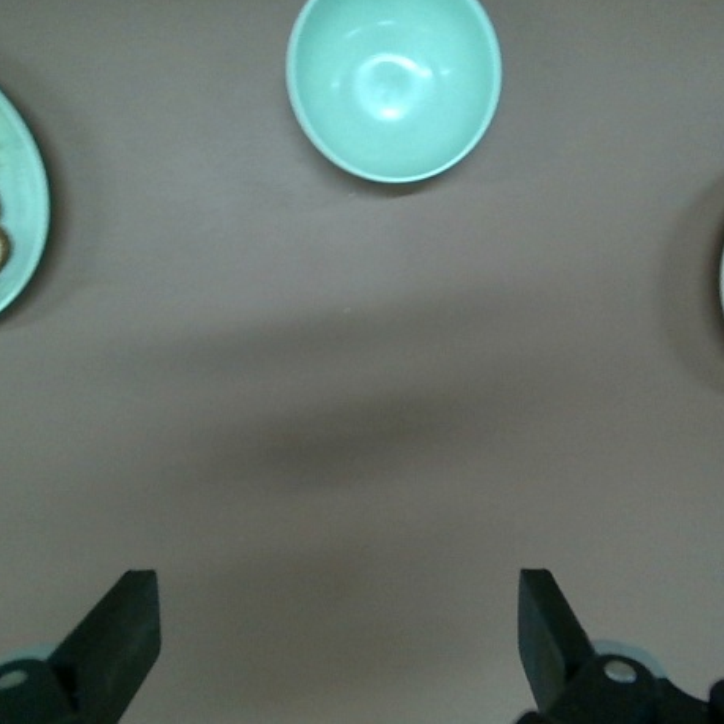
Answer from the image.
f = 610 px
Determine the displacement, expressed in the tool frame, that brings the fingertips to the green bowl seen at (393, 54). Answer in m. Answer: Measured from the fingertips in the gripper frame, the green bowl seen at (393, 54) lies 0.020 metres to the right, 0.244 metres up and 0.278 metres forward.
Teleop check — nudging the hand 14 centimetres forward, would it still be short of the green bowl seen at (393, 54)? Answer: Yes
